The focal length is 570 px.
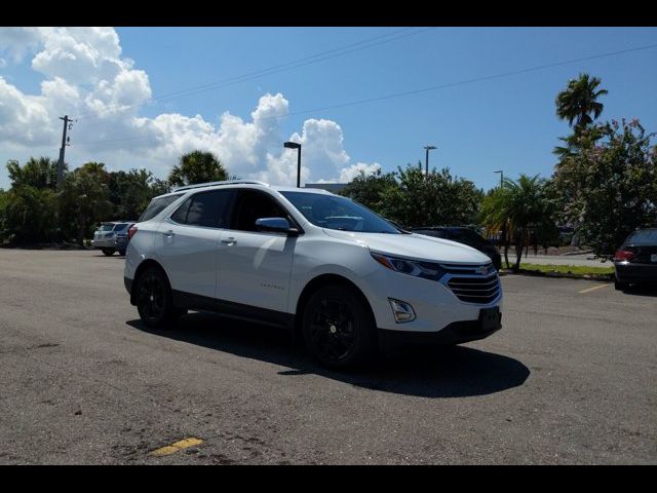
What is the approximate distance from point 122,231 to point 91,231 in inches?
495

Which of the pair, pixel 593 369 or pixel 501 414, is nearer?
pixel 501 414

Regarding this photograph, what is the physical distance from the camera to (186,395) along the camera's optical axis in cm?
452

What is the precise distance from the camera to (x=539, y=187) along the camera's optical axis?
768 inches

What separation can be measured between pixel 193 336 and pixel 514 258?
24.7 metres

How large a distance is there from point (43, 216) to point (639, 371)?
120 ft

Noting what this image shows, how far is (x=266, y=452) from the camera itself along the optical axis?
135 inches

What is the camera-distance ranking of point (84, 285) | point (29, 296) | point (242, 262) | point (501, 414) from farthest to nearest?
point (84, 285)
point (29, 296)
point (242, 262)
point (501, 414)

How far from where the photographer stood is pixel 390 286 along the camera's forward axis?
4941 mm

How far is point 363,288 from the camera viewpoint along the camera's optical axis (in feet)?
16.6

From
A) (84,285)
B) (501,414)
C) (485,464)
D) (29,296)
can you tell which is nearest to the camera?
(485,464)

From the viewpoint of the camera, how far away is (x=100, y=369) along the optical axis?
5242 millimetres

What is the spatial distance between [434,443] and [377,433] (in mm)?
379

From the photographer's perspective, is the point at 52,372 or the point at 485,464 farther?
the point at 52,372

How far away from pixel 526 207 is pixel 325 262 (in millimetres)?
15628

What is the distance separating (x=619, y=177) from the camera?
16.9 meters

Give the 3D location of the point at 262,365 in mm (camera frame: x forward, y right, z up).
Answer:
(5520, -640, -1146)

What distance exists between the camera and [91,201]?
3722 cm

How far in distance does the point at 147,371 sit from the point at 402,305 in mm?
2394

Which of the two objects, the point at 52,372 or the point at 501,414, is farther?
the point at 52,372

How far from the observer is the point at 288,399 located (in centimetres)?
447

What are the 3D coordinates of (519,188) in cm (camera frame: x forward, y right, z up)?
(1945, 652, 198)

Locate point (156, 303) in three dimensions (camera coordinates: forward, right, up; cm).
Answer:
(712, -215, -71)
